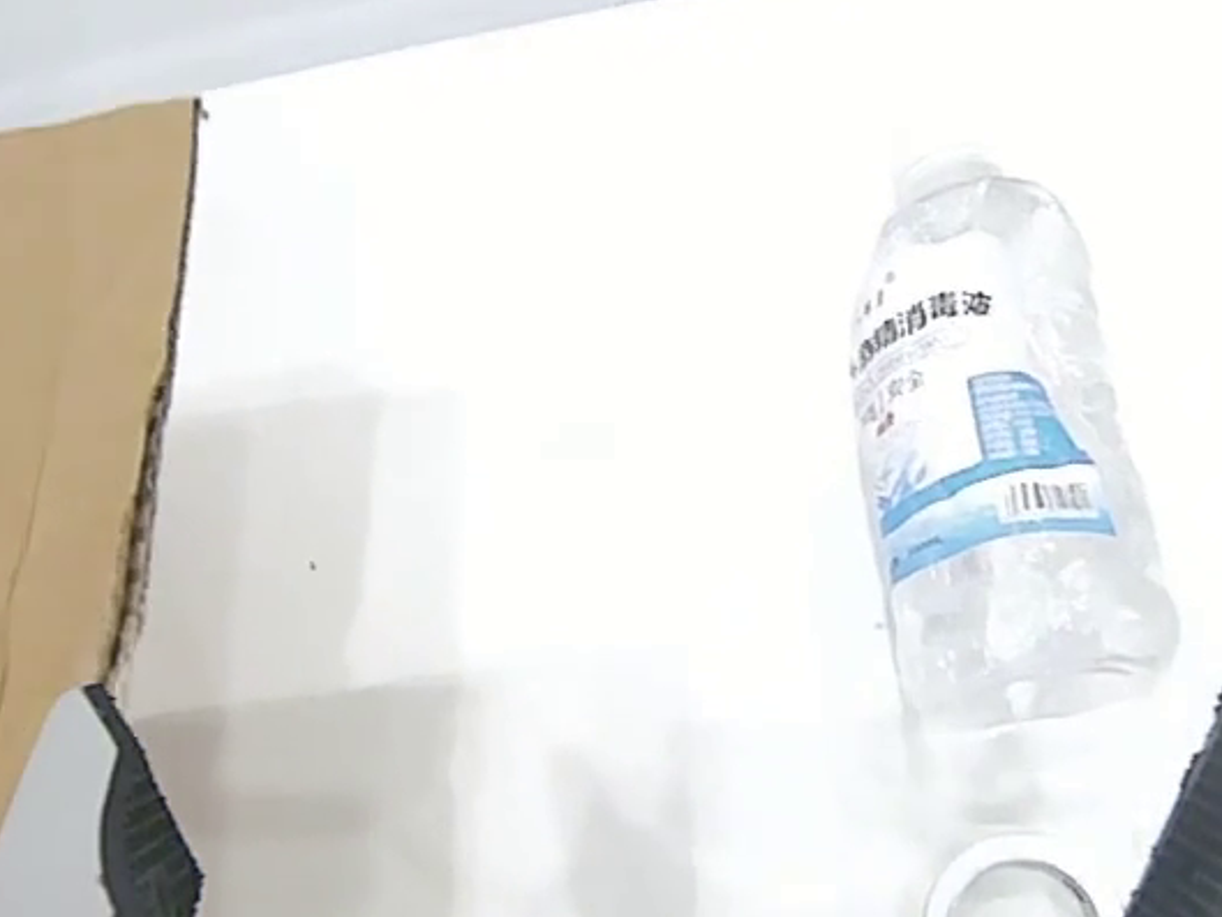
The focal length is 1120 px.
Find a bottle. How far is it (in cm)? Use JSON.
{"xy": [1003, 497], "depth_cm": 26.2}
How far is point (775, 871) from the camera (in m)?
0.307
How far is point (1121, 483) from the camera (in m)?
0.270
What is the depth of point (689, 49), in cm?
39.4
